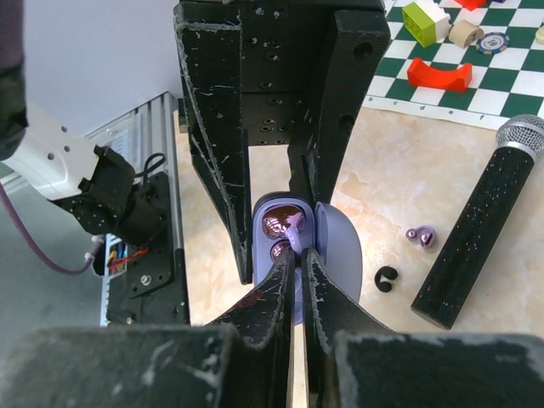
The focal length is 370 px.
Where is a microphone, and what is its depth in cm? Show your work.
Position in the image: (524, 136)
Edges: (464, 208), (502, 229)
Apparent span = √((502 - 464)² + (229 - 208)²) = 43 px
Real span ≈ 3.8 cm
Distance = focal length · real span / apparent span = 370 · 3.8 / 43 = 32.7 cm
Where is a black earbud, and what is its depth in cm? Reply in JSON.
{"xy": [386, 272], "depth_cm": 37.4}
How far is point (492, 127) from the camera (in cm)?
42.1
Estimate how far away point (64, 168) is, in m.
0.378
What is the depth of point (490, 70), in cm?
46.2
